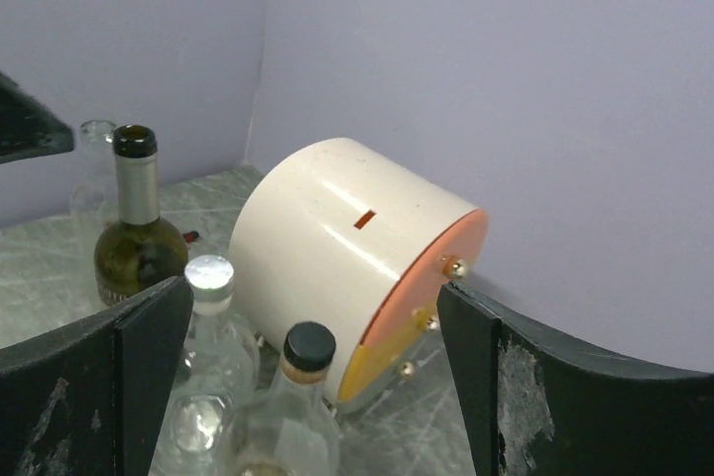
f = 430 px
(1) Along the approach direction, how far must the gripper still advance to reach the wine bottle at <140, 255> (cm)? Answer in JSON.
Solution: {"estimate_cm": 12.1}
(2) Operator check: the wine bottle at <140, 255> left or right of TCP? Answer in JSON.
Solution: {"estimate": "left"}
